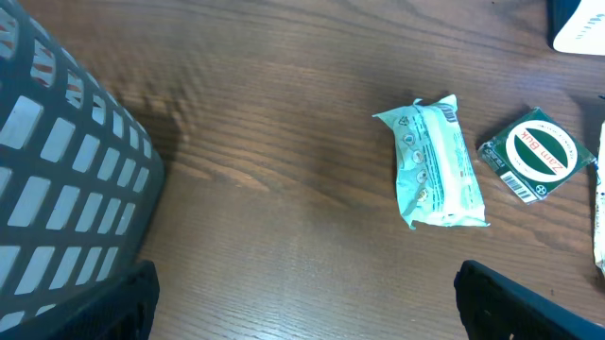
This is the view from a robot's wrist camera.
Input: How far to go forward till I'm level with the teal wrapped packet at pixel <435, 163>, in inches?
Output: Roughly 6.4in ahead of the tips.
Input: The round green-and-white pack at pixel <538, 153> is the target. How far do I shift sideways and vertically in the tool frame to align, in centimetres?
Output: Aligning the claw with the round green-and-white pack at pixel <538, 153> in gripper coordinates takes 20.0cm right and 2.9cm down.
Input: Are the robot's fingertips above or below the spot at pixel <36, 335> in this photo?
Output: In the photo, the robot's fingertips are above the spot at pixel <36, 335>.
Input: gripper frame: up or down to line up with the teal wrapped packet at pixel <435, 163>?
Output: For pointing at the teal wrapped packet at pixel <435, 163>, the required vertical shift in the gripper's frame is down.
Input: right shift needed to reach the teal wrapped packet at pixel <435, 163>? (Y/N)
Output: Y.
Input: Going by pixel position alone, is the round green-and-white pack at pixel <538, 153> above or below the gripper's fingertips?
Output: The round green-and-white pack at pixel <538, 153> appears above the gripper's fingertips in the photo.
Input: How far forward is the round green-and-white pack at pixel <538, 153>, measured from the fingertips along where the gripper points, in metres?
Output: The round green-and-white pack at pixel <538, 153> is 0.170m ahead.
